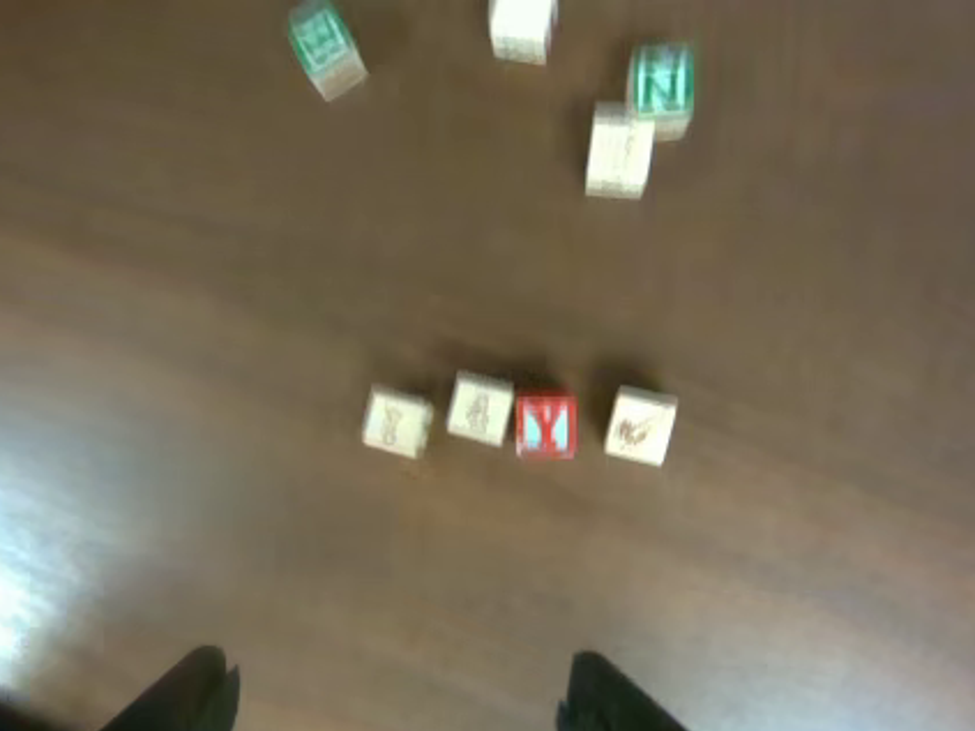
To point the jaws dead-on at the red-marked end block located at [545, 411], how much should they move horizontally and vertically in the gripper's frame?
To center the red-marked end block located at [545, 411] on the tool axis, the gripper moves 7.7 cm right and 8.9 cm down.
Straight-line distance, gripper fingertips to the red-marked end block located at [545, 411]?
The gap from the gripper tips to the red-marked end block located at [545, 411] is around 30.4 cm.
